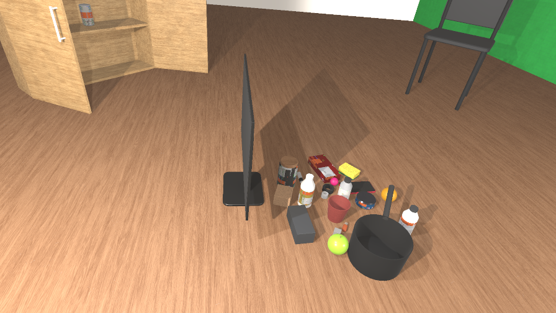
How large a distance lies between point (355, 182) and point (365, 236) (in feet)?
1.073

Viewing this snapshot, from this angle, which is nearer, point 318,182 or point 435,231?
point 435,231

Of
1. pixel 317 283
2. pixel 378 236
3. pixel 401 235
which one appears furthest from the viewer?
pixel 378 236

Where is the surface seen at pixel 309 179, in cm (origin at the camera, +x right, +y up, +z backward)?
(12.4, -9.0, -123.0)

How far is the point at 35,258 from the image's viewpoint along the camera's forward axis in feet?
3.233

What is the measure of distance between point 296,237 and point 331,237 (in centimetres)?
12.3

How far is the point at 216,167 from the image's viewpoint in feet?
4.791

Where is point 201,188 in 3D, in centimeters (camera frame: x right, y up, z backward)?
(-32.6, -13.7, -133.3)

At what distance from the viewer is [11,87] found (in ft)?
6.255

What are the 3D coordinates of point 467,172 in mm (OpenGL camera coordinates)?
(1006, -84, -1649)

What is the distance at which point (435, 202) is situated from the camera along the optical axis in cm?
141.4

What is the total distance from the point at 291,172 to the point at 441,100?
1756mm

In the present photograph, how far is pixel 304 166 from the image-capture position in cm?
154.5

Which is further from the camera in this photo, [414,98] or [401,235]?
[414,98]

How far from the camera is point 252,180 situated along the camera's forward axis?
139.6cm

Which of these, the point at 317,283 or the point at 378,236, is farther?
the point at 378,236

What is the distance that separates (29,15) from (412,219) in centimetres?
198.0

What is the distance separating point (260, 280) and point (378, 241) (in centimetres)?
48.2

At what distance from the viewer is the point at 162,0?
2.144 metres

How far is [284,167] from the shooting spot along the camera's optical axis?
1317 mm

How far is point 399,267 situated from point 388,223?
173 millimetres

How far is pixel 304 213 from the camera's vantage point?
3.910 ft

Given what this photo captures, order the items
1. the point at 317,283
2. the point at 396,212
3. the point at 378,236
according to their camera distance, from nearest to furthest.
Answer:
the point at 317,283 → the point at 378,236 → the point at 396,212
